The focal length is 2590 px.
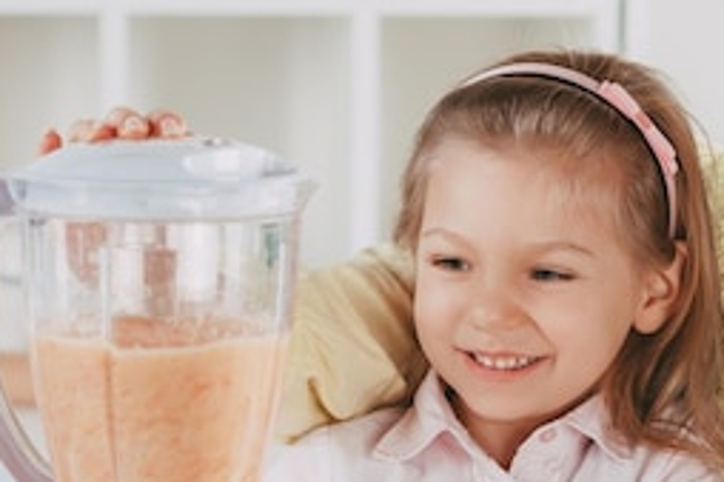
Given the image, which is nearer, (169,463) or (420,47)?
(169,463)

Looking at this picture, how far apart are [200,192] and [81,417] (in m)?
0.12

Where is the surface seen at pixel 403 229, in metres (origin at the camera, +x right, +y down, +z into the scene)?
(0.03, -0.01, 1.61)

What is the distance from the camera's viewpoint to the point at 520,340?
151cm

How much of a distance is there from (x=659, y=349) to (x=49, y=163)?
525 mm

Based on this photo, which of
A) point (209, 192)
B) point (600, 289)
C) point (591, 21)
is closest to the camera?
point (209, 192)

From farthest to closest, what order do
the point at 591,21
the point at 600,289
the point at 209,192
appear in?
the point at 591,21, the point at 600,289, the point at 209,192

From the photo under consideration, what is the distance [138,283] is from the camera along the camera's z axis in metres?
1.20

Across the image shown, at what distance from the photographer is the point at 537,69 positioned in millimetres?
1567

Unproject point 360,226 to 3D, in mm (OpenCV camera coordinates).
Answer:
(-1, -15, 2842)

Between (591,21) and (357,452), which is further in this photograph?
(591,21)

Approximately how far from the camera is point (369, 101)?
286 centimetres

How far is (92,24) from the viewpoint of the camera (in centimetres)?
312

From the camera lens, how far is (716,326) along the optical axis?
162cm

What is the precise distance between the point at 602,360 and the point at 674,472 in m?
0.08

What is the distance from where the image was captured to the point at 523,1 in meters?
2.81

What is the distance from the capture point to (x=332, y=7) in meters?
2.83

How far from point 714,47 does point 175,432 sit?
193 centimetres

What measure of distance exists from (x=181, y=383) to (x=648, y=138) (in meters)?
0.45

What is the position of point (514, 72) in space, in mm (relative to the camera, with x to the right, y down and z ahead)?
(92, -102, 1571)

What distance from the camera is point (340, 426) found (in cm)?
159

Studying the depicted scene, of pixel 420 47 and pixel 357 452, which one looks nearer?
pixel 357 452

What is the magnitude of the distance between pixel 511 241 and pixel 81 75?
1.67 m
